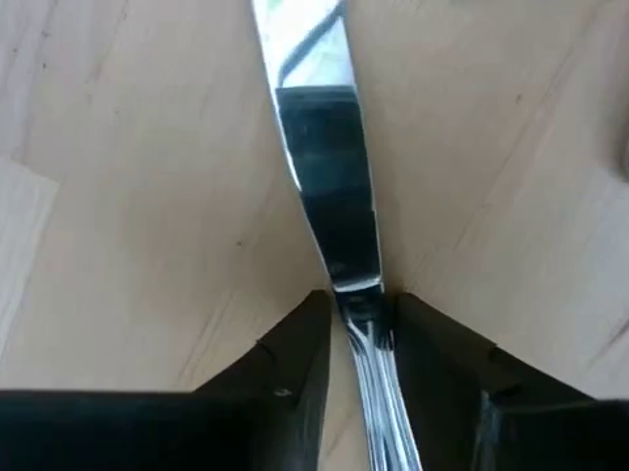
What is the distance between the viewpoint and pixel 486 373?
0.064 meters

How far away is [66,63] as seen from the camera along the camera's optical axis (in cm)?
9.3

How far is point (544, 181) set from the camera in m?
0.097

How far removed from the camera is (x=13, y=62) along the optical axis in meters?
0.093

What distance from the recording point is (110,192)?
99 millimetres

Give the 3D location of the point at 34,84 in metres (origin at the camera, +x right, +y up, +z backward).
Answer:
(-0.063, 0.034, -0.094)

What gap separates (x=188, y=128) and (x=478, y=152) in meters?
0.066

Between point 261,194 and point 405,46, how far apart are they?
0.148ft

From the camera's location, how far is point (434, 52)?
9.1cm

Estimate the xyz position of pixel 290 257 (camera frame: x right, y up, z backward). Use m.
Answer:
(-0.006, -0.005, -0.101)

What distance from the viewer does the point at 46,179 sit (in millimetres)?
99

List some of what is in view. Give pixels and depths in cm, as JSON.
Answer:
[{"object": "knife", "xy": [330, 196], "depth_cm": 9.4}]

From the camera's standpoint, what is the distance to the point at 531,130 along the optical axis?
9.5 centimetres

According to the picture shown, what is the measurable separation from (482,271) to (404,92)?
1.82 inches
